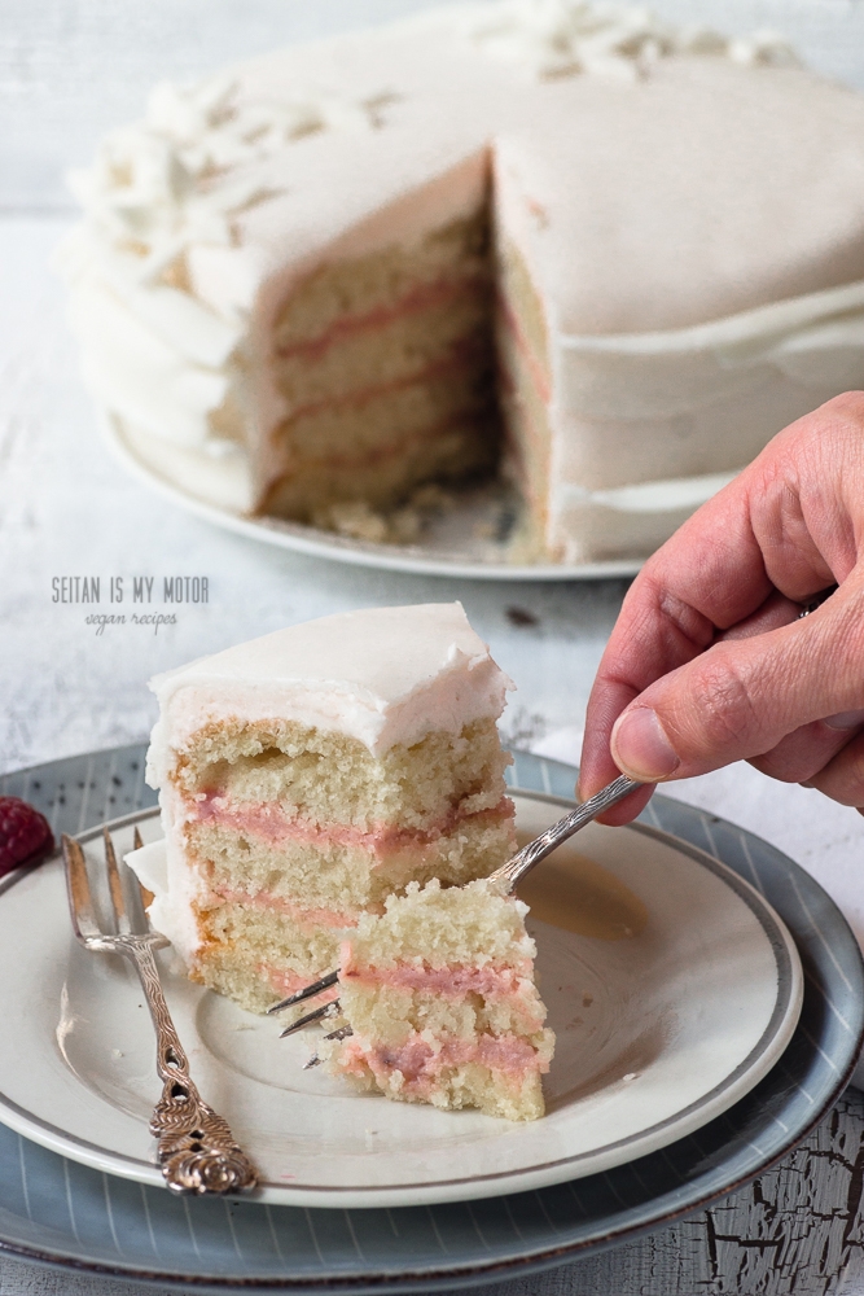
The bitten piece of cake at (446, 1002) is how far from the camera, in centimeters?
45.6
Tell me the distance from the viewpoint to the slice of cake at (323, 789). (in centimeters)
48.8
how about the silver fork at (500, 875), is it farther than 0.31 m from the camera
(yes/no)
Yes
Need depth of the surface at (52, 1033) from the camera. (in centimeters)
46.3
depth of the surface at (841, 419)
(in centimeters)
48.3
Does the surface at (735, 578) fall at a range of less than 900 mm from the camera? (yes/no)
Yes
